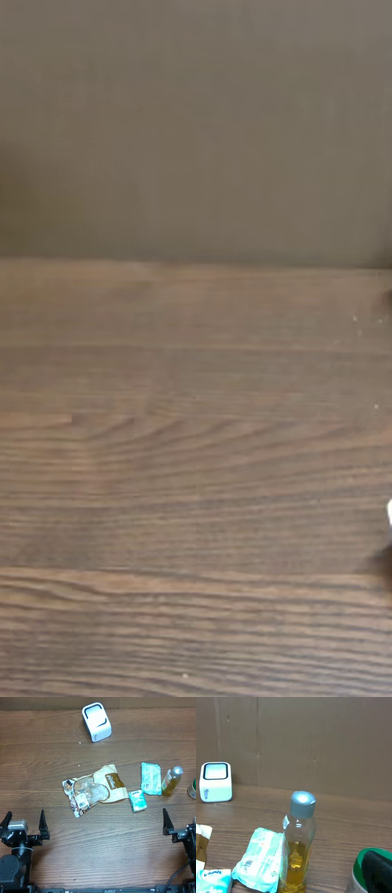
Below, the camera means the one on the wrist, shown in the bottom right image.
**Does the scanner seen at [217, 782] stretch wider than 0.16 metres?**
No

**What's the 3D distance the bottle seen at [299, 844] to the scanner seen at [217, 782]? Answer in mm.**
About 362 millimetres, straight-line.

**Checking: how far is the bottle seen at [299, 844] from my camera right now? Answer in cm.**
I'd say 22.2 centimetres.

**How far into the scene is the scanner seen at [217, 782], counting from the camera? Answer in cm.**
Close to 50.7 centimetres.

